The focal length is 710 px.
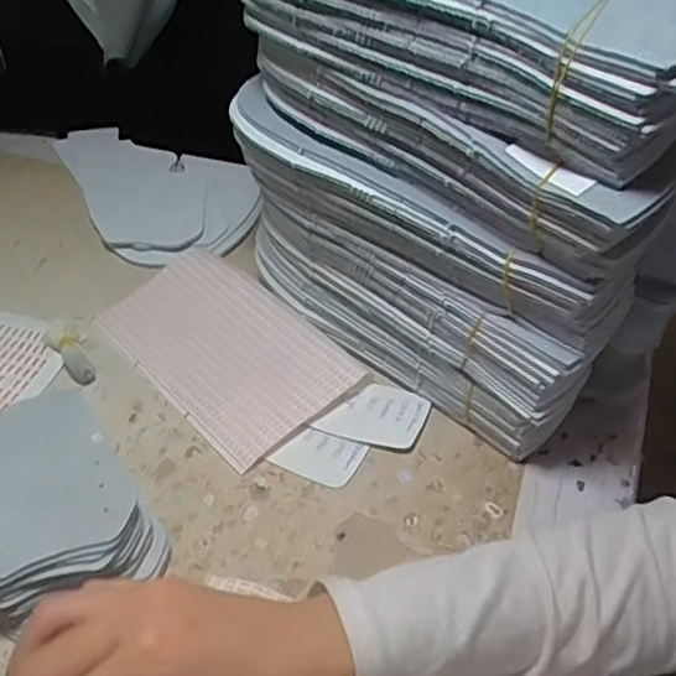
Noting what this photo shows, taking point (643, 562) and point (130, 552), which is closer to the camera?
point (643, 562)

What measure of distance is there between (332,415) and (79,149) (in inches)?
18.66

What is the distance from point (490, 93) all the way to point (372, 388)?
0.235 metres

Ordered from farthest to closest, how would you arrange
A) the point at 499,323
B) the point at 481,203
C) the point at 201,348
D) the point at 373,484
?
the point at 201,348, the point at 373,484, the point at 499,323, the point at 481,203

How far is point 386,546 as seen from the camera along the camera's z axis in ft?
1.337

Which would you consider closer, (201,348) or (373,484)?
(373,484)

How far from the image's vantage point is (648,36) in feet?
0.804

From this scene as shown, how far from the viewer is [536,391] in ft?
1.266

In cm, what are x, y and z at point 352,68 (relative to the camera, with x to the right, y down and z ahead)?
(0.7, -13.8, 36.3)

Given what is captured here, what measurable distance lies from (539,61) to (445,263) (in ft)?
0.442

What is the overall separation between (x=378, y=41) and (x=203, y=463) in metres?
0.271

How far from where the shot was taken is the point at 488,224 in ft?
1.174

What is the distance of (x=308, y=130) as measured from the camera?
1.397ft

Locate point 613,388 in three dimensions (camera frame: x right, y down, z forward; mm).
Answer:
(183, 33, 469)

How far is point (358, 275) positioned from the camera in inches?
18.30

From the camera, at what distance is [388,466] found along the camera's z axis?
1.463 feet

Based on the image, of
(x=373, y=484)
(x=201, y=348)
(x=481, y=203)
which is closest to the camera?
(x=481, y=203)

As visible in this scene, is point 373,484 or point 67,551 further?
point 373,484

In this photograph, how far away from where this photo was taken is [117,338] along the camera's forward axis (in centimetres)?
54.1

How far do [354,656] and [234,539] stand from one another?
0.506ft

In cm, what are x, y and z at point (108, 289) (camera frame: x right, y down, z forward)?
(-19.1, -4.1, 58.6)

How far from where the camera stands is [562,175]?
0.299 meters

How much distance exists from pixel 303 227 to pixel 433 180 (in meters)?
0.126
